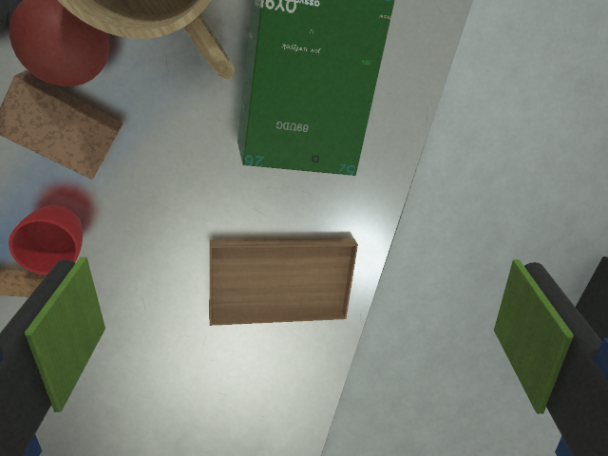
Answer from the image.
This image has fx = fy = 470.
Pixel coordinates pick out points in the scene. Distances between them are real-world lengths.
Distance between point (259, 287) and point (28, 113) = 235 millimeters
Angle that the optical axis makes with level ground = 61°
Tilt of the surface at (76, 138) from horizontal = 0°
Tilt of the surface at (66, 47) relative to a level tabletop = 20°
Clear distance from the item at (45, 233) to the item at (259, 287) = 100 millimeters
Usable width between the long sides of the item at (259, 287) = 81 millimeters
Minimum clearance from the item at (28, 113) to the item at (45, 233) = 38 millimeters
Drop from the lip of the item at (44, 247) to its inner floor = 28 millimeters
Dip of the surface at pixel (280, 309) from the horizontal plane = 2°
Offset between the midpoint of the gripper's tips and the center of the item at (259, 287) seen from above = 177 millimeters
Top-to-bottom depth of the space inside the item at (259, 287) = 10 millimeters
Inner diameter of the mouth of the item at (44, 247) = 43 millimeters
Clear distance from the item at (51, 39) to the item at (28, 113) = 9 millimeters
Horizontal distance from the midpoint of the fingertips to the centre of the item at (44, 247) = 182 millimeters
